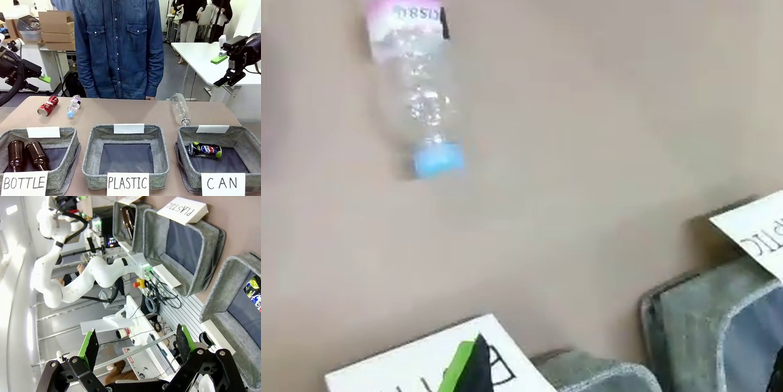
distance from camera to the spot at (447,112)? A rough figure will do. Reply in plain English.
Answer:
The estimated depth of the spot at (447,112) from the camera is 35 cm.
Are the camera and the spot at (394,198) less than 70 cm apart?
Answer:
yes
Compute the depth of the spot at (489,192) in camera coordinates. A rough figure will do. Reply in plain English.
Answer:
From the lens, the spot at (489,192) is about 40 cm away.
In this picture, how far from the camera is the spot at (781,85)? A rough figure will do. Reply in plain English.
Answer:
The distance from the camera to the spot at (781,85) comes out to 58 cm.
